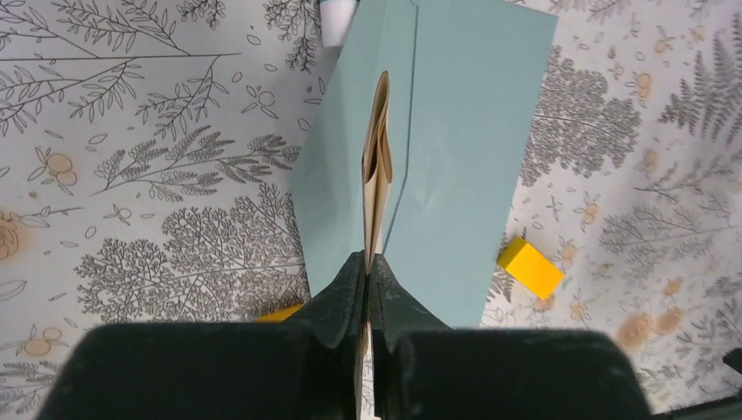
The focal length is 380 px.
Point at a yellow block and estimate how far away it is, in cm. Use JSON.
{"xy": [521, 260], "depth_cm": 26.5}
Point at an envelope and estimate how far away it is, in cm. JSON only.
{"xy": [459, 50], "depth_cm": 22.1}
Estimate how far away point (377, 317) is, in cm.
8.4
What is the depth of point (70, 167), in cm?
18.7
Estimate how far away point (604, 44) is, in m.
0.246
